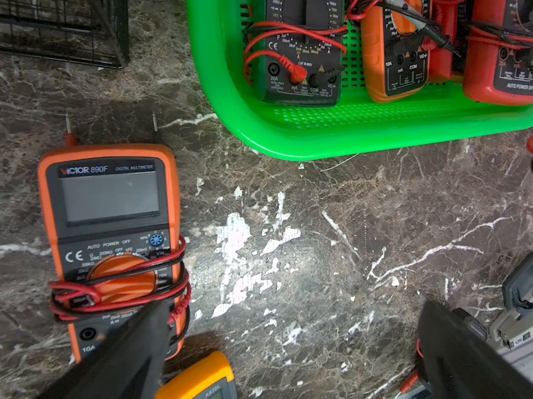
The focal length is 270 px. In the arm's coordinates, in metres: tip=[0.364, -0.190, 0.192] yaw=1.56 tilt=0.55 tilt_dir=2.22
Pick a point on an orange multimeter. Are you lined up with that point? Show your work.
Orange multimeter: pixel (109, 241)
Going straight down, the gripper lands at: (212, 198)
Gap right in the image: about -0.076 m
Gap up in the image: about -0.011 m
Image right, in the arm's axes = (cos(yaw), sin(yaw)) = (cos(1.56), sin(1.56)) = (0.011, 1.000)
Image up, in the arm's axes = (-sin(yaw), cos(yaw)) = (-1.000, 0.011)
Move = gap right * image right + gap up * image up = -0.076 * (0.011, 1.000) + (-0.011) * (-1.000, 0.011) = (0.010, -0.076) m
Target = tip + move = (0.364, -0.190) + (0.010, -0.076) = (0.374, -0.266) m
Length of the move = sqrt(0.010^2 + (-0.076)^2) = 0.077 m
Lined up (within 0.02 m)? 0.077 >= 0.02, so no
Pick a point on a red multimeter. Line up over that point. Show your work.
Red multimeter: pixel (518, 12)
Going straight down, the gripper lands at: (212, 198)
Gap right in the image: about 0.247 m
Gap up in the image: about 0.156 m
Image right, in the arm's axes = (cos(yaw), sin(yaw)) = (cos(1.56), sin(1.56)) = (0.011, 1.000)
Image up, in the arm's axes = (-sin(yaw), cos(yaw)) = (-1.000, 0.011)
Move = gap right * image right + gap up * image up = 0.247 * (0.011, 1.000) + 0.156 * (-1.000, 0.011) = (-0.153, 0.249) m
Target = tip + move = (0.364, -0.190) + (-0.153, 0.249) = (0.211, 0.059) m
Length of the move = sqrt((-0.153)^2 + 0.249^2) = 0.292 m
Lined up before the move (within 0.02 m)? 0.292 >= 0.02, so no
